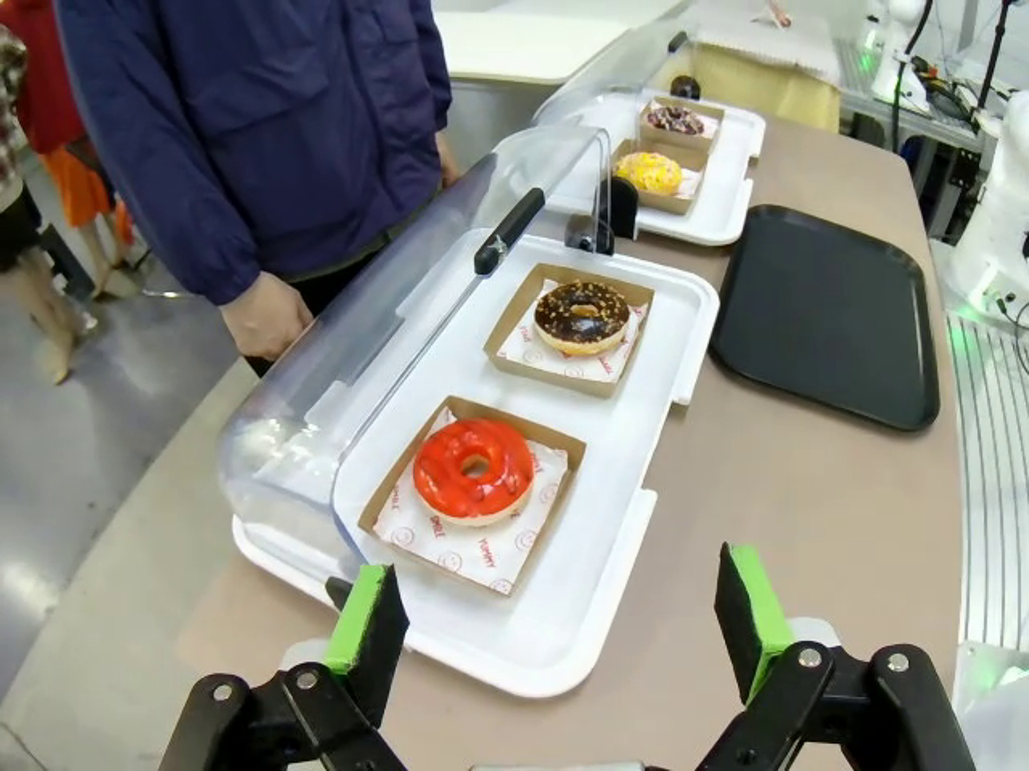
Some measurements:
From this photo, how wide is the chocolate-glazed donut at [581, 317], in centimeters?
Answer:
Best guess: 9.0 centimeters.
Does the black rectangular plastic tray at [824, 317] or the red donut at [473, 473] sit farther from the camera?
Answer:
My answer is the black rectangular plastic tray.
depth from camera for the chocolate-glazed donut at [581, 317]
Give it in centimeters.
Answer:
Roughly 54.6 centimeters from the viewpoint.
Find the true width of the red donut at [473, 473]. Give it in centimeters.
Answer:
Probably around 9.2 centimeters.
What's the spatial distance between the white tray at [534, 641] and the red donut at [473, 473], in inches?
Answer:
It's about 5.8 inches.
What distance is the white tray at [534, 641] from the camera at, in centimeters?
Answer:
Estimated at 38.6 centimeters.
